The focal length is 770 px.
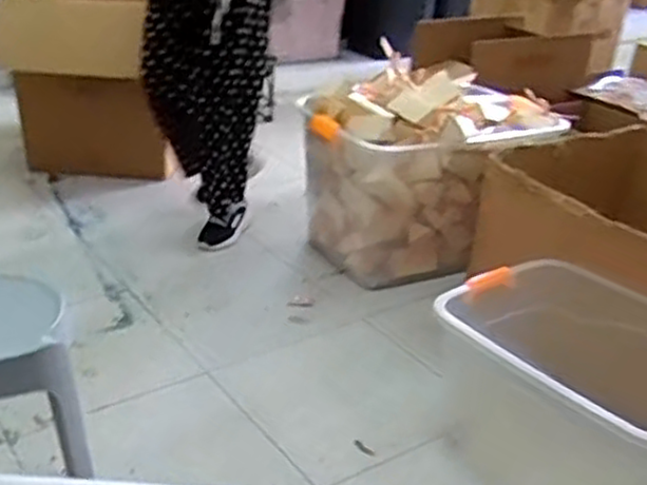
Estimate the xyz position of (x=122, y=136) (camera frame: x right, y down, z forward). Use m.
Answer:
(-0.655, -0.343, 2.543)

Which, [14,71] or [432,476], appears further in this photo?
[14,71]

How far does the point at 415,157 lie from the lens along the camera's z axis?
6.378 ft

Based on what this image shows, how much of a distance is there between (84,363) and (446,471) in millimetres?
832

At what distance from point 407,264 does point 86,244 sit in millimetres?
931

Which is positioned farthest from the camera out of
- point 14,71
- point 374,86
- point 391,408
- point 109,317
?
point 14,71

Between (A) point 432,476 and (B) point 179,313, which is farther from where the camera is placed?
(B) point 179,313

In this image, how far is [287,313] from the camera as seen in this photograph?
1.918 meters

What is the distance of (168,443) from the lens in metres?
1.474

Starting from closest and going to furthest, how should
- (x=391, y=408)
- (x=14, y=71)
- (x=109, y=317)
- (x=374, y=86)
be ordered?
(x=391, y=408) < (x=109, y=317) < (x=374, y=86) < (x=14, y=71)

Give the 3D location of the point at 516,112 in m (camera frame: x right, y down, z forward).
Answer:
(0.511, -0.342, 2.128)

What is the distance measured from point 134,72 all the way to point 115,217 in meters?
0.437

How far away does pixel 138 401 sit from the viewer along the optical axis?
155.0 cm

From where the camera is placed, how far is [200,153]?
2225 mm

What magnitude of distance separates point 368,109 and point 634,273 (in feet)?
2.679

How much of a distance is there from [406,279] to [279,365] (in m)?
0.520

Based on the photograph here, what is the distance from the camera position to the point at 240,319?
1.880 meters

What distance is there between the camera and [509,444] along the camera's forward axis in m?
1.517

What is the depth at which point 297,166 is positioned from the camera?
2.665 m

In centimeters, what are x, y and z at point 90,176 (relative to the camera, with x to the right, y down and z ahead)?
(-79.0, -22.1, 262.1)

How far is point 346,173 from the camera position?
1980 mm

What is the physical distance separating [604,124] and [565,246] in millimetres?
780
